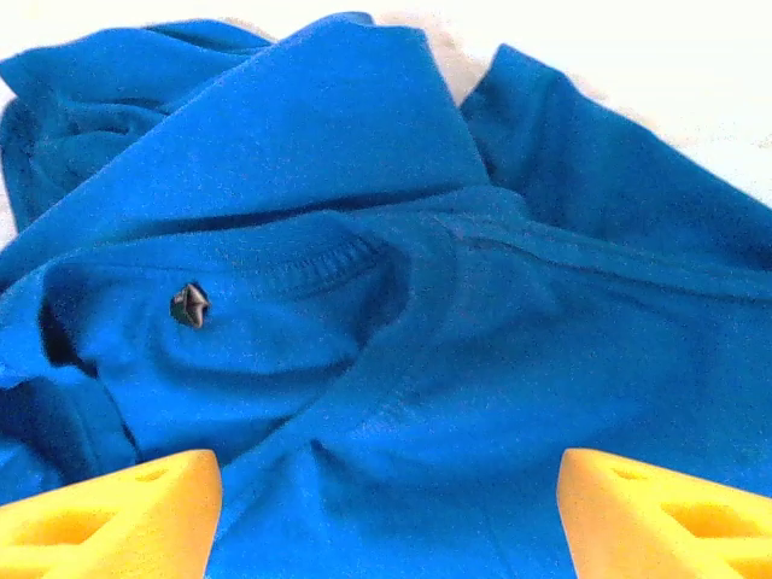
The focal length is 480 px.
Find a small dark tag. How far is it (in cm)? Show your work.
Position in the image: (188, 304)
Edge pixels: (182, 323), (198, 286)
Apparent size = sqrt((198 - 182)^2 + (323 - 286)^2) = 40 px
Physical size: about 1.6 cm
Depth = focal length * physical size / apparent size = 480 * 1.6 / 40 = 19.2 cm
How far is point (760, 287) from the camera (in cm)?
14.5
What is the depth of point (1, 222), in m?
0.287
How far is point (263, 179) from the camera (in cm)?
17.6
